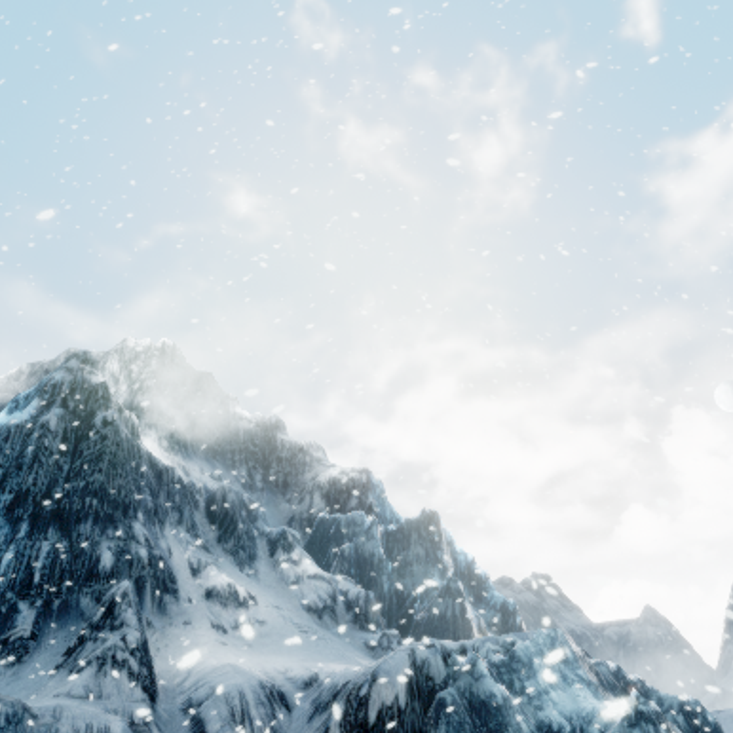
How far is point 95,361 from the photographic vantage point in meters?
29.7

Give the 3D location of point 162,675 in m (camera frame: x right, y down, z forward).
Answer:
(-5.26, 8.29, 17.22)

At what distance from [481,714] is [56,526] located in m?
16.0

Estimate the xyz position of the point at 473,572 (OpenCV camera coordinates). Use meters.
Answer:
(6.47, 12.08, 34.80)

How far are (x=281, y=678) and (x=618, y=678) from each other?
370 inches

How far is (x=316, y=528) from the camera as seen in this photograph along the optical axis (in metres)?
34.5

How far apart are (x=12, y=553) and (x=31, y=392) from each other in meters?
8.57

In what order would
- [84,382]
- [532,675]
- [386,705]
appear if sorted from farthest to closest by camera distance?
[84,382], [532,675], [386,705]

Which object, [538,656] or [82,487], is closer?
[538,656]

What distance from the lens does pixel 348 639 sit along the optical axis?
24.9m

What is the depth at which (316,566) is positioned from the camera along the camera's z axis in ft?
100

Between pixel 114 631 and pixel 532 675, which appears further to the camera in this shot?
pixel 114 631

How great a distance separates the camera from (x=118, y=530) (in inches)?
916

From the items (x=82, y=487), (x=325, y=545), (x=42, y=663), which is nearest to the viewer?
(x=42, y=663)

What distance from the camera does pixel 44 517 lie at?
22452mm

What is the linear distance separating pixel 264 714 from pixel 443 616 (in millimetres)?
15144

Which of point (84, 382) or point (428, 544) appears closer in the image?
point (84, 382)

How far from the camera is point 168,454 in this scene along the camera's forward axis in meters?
36.2

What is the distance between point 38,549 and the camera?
2130 centimetres

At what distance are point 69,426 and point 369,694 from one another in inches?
675

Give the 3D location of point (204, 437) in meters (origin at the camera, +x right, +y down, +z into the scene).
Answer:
(-9.91, 4.63, 40.69)

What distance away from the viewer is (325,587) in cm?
2860

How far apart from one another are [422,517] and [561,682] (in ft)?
68.2
